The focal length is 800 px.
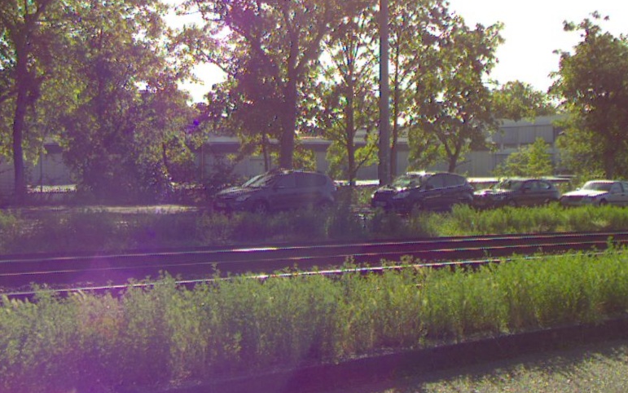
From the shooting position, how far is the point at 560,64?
48.6m

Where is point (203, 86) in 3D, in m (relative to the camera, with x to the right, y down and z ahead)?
(-5.40, -5.13, 38.35)

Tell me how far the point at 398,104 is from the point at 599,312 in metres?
37.9

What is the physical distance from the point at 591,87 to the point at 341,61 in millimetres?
15370

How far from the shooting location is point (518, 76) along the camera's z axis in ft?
157

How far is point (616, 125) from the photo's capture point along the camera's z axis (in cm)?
4777

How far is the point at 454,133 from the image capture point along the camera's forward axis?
4665 cm

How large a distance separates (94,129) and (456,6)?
17855 mm

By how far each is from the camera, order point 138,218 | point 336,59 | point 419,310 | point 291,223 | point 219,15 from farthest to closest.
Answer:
point 336,59 → point 219,15 → point 291,223 → point 138,218 → point 419,310

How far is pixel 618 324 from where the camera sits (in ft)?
26.7

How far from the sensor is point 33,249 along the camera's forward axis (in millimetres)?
11389

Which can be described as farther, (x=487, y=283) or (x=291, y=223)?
(x=291, y=223)

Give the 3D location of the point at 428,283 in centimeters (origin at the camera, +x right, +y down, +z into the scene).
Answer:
(93, 71, 713)

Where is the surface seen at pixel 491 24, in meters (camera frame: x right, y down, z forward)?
(9.45, -9.08, 45.80)

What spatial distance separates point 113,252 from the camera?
40.0ft

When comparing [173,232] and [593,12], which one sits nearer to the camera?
[173,232]

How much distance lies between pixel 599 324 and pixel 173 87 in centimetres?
3285

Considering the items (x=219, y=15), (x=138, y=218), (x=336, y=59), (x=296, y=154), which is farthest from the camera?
(x=336, y=59)

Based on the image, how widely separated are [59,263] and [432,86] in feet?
108

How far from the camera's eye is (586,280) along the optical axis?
8.21 m

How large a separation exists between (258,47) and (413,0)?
1137 cm

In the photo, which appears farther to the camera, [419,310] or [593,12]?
[593,12]

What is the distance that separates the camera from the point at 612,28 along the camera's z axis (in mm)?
47722
